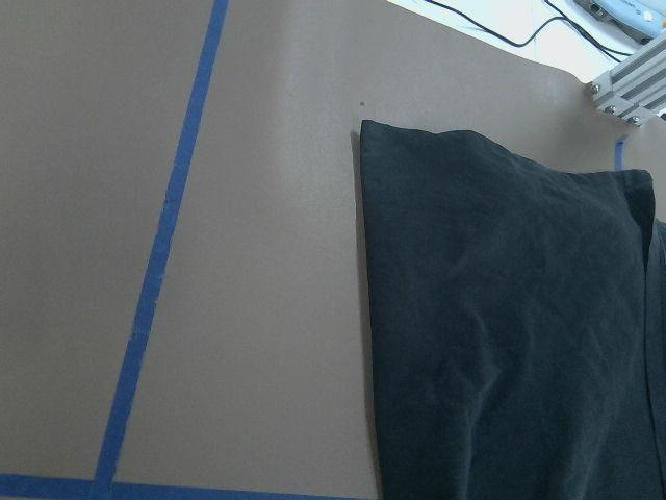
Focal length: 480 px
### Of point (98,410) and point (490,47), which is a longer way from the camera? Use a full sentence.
Between point (98,410) and point (490,47), the greater distance from the camera belongs to point (490,47).

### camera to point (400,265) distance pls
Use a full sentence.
Point (400,265) has a depth from the camera of 33.8 cm.

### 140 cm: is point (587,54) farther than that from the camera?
No

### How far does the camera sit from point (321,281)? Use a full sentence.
Point (321,281) appears at a camera distance of 32.2 cm.

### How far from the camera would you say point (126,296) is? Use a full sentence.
In this image, the depth of point (126,296) is roughly 27.6 cm.

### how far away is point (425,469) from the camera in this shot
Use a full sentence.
The distance between the camera and point (425,469) comes out to 30.7 cm.

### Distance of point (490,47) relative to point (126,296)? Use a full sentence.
Point (490,47) lies at a distance from point (126,296) of about 39.5 cm.

